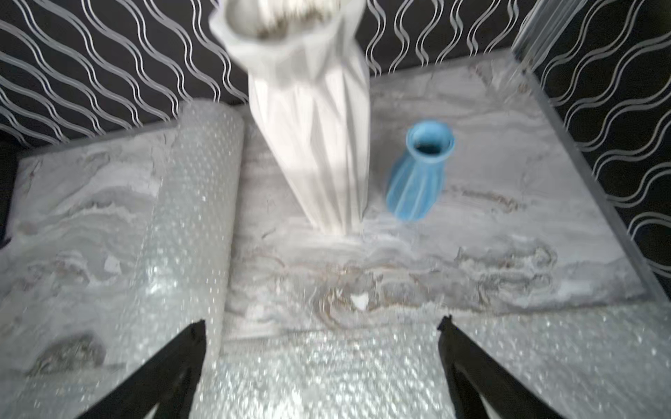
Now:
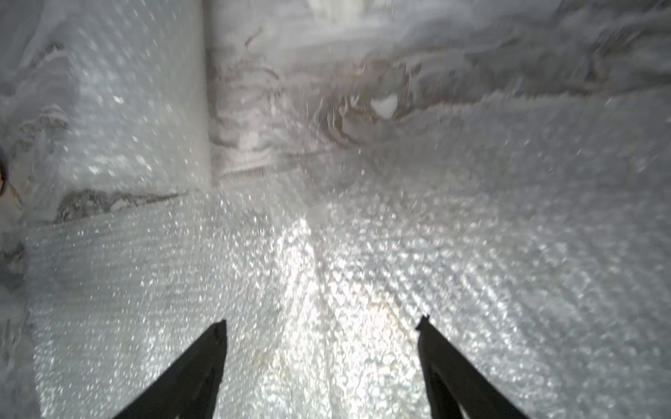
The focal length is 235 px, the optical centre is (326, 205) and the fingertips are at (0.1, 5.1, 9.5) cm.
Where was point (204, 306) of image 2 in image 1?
out of view
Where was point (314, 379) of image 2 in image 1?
out of view
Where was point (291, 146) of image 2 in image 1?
[289, 321]
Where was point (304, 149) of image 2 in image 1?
[300, 326]
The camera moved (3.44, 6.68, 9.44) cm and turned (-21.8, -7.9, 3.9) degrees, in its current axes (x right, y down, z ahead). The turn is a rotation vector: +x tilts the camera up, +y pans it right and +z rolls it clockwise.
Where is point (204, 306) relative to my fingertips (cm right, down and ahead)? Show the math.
In image 1: out of view, so can't triangulate
Depth by eye ≈ 23.8 cm
Right of the camera ≈ -12.3 cm
Down from the camera ≈ 9.5 cm
From the fingertips = (right, down, depth) − fingertips = (-12.3, 9.5, 23.8) − (0.1, 5.1, 9.5) = (-12.4, 4.4, 14.3) cm
Would closing now pinch that exact spot? no
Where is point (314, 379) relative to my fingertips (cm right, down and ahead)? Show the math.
In image 1: out of view, so can't triangulate
Depth by eye ≈ 20.4 cm
Right of the camera ≈ -1.0 cm
Down from the camera ≈ 14.1 cm
From the fingertips = (right, down, depth) − fingertips = (-1.0, 14.1, 20.4) − (0.1, 5.1, 9.5) = (-1.1, 9.0, 10.9) cm
Would closing now pinch that exact spot? no
